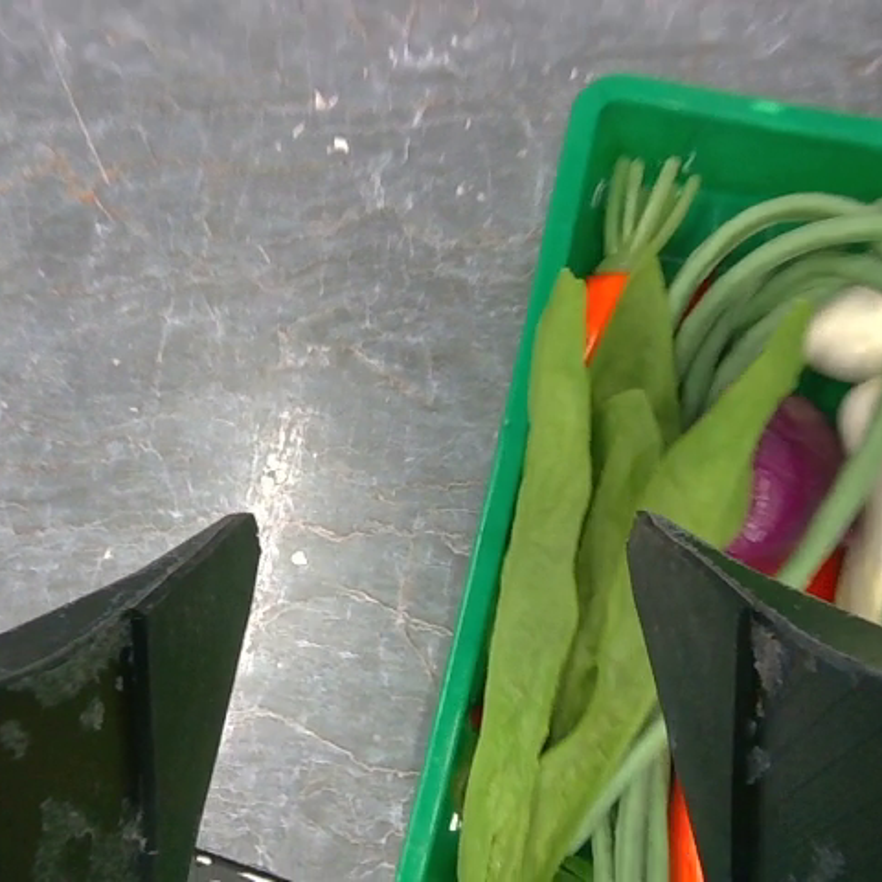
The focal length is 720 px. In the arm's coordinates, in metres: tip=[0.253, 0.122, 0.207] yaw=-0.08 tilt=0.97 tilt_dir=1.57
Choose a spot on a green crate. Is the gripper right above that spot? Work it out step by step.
Green crate: at (754, 147)
Where the gripper would land: (480, 516)
Error right in the picture ~ 0.111 m
Error up in the picture ~ 0.145 m
Picture right, in the arm's axes = (cos(yaw), sin(yaw)) = (cos(-0.08), sin(-0.08)) = (0.997, -0.080)
Picture up, in the arm's axes = (-sin(yaw), cos(yaw)) = (0.080, 0.997)
Move = error right * picture right + error up * picture up = 0.111 * (0.997, -0.080) + 0.145 * (0.080, 0.997) = (0.122, 0.136) m
Goal = tip + move = (0.253, 0.122) + (0.122, 0.136) = (0.375, 0.258) m
Distance to move = sqrt(0.122**2 + 0.136**2) = 0.183 m
Lined up (within 0.02 m)? 0.183 >= 0.02, so no
